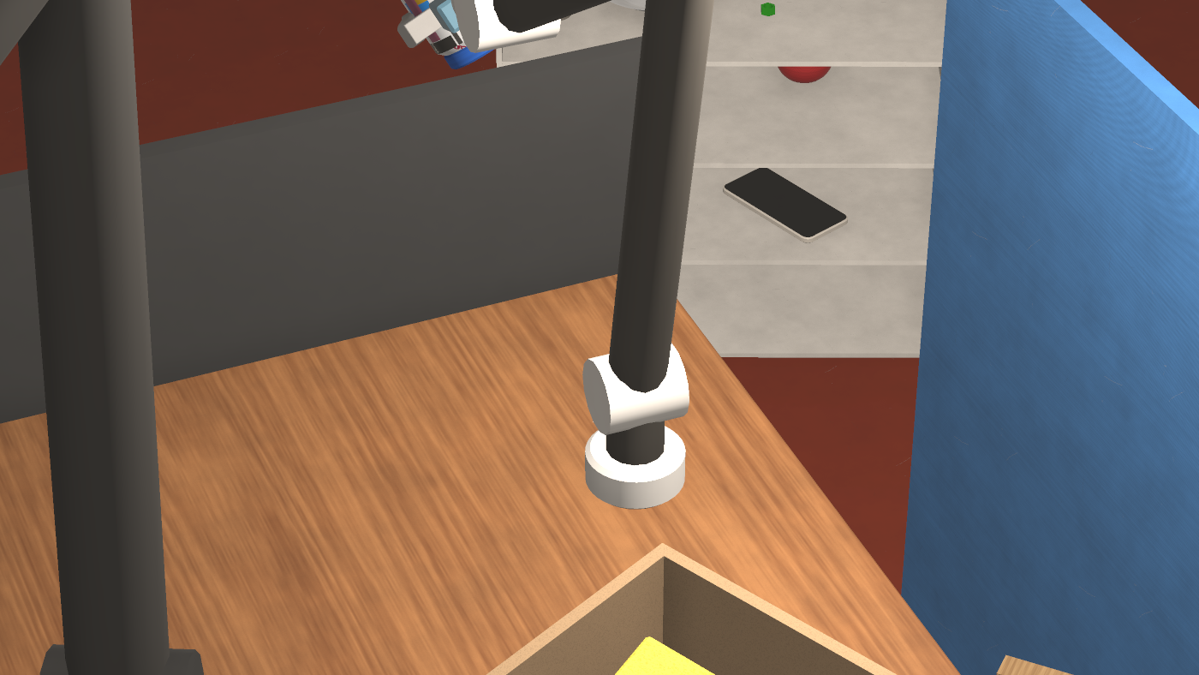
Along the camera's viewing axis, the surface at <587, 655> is 2.2 metres out.
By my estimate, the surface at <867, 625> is 2.3 metres from the camera.
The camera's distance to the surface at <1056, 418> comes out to 2.7 metres.
